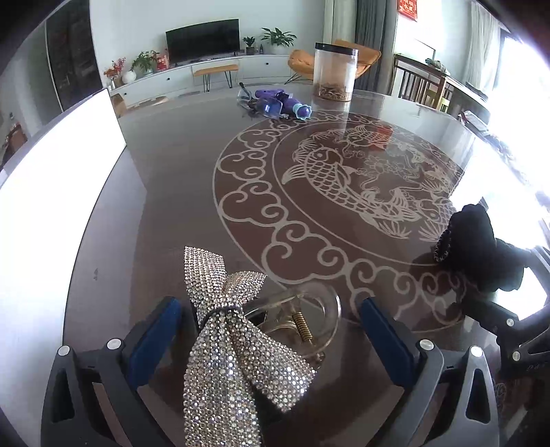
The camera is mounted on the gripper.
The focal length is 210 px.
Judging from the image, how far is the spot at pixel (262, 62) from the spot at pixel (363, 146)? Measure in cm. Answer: 265.2 cm
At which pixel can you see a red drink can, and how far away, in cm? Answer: I can't spot any red drink can.
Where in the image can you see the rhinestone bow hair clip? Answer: (234, 337)
